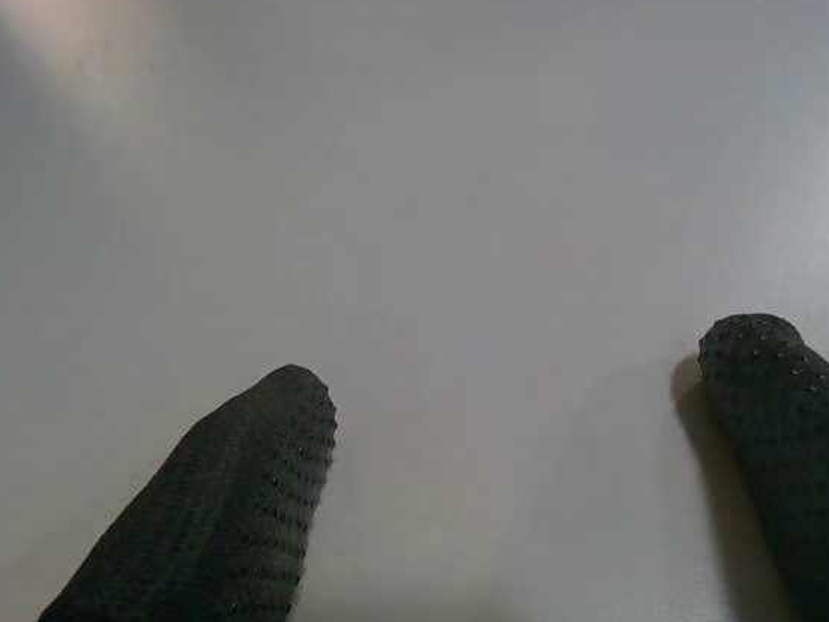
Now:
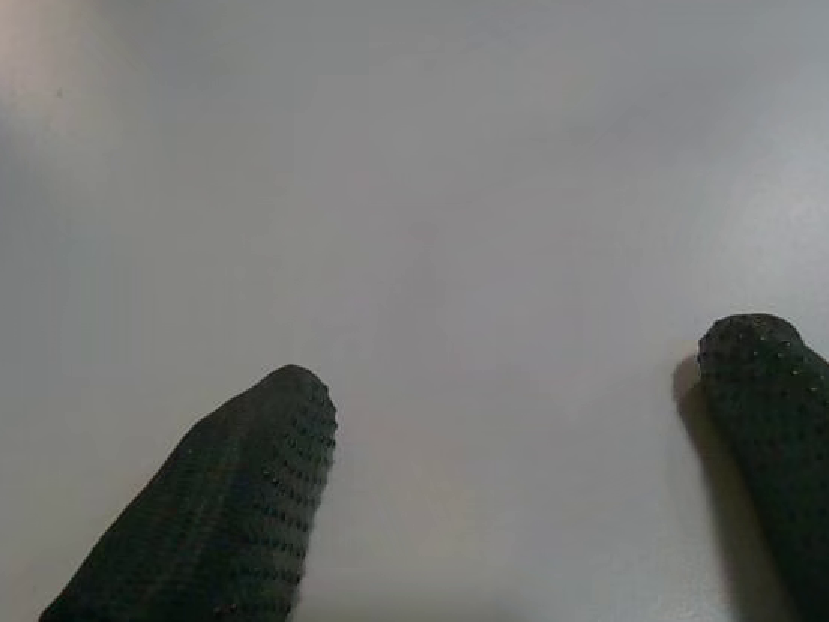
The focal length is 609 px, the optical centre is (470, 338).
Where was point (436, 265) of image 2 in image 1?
[541, 243]
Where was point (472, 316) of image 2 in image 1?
[580, 294]
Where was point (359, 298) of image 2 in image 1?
[463, 270]
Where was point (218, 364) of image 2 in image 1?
[321, 326]
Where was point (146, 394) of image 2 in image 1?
[250, 351]
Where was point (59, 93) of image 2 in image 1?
[156, 64]
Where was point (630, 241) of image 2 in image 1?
[742, 229]
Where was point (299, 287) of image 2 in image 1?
[401, 257]
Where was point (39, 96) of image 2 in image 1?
[137, 66]
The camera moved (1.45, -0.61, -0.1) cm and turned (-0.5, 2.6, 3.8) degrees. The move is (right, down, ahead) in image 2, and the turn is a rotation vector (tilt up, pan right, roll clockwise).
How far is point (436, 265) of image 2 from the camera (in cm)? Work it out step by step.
In image 1: (541, 243)
Lens distortion: small
Without the rotation = (541, 243) rotated by (0.5, -2.6, -3.8) degrees = (507, 234)
Shift in x = 507 - 436 = 71 px
Pixels from centre = 507 - 470 = 37 px
Depth = (focal length · move right - pixels from centre · move ahead) / shift = (609 · 1.45 - 37 · (-0.1)) / 71 = (883.05 - (-3.7)) / 71 = 886.75 / 71 = 12.5 cm
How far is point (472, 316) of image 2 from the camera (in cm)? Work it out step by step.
In image 1: (580, 294)
Lens distortion: small
Without the rotation = (580, 294) rotated by (0.5, -2.6, -3.8) degrees = (548, 283)
Shift in x = 548 - 472 = 76 px
Pixels from centre = 548 - 470 = 78 px
Depth = (focal length · move right - pixels from centre · move ahead) / shift = (609 · 1.45 - 78 · (-0.1)) / 76 = (883.05 - (-7.8)) / 76 = 890.85 / 76 = 11.7 cm
